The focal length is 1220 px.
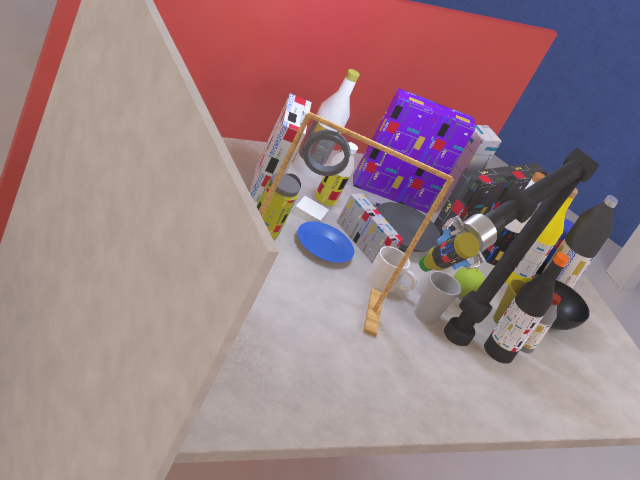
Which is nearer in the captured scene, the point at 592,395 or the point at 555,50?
the point at 592,395

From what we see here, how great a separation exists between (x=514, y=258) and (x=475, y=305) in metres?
0.14

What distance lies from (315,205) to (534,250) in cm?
55.5

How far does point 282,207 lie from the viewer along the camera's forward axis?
108.07 inches

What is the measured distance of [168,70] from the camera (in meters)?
2.26

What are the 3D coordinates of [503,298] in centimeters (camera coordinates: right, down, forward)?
(43.7, 13.9, 289.7)

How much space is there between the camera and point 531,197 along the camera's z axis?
2473 millimetres

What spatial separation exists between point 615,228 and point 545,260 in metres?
2.18

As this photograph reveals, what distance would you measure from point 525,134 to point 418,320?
2672mm

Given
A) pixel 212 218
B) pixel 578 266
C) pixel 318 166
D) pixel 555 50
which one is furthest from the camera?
pixel 555 50

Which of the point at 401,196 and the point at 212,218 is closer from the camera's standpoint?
the point at 212,218

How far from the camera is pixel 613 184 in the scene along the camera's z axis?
5.16m

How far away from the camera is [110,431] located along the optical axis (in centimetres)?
238.4

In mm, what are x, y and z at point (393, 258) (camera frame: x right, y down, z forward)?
(173, 44, 2868)

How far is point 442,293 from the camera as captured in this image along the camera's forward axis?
274.0 cm

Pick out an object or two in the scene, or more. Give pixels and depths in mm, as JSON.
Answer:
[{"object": "box", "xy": [418, 140], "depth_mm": 3063}, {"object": "bowl", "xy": [409, 225], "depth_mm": 3093}]

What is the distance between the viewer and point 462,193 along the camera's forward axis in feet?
9.99

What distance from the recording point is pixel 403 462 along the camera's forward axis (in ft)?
11.85
